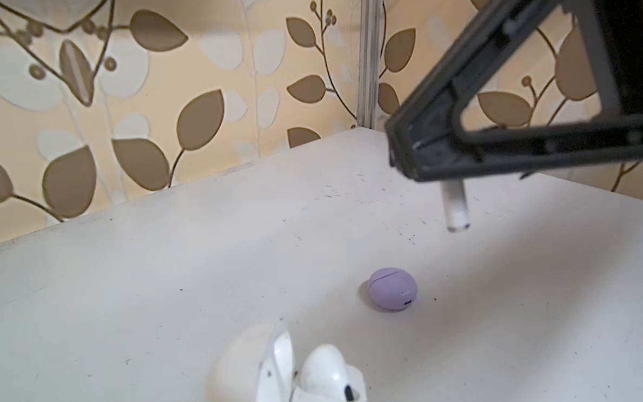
(1) Which is closer to where the photo was taken from, the surface at (366, 270) or the table at pixel (35, 401)? Answer in JSON.
Solution: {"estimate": "table at pixel (35, 401)"}
(2) Can you estimate how far the table at pixel (35, 401) is from the surface at (622, 350), in centimeters? Answer in JSON.
Solution: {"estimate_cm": 48.5}
(3) How far from the camera would you say the surface at (202, 117) is, in centimeters? Answer in JSON.
Solution: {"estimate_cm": 66.7}
(4) Which is at less depth: the surface at (146, 209) or the surface at (635, 327)? Answer in JSON.
Solution: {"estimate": "surface at (635, 327)"}
(5) What is the distance between the camera and the surface at (514, 351), in centimeters? Answer in JSON.
Solution: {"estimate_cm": 30.0}
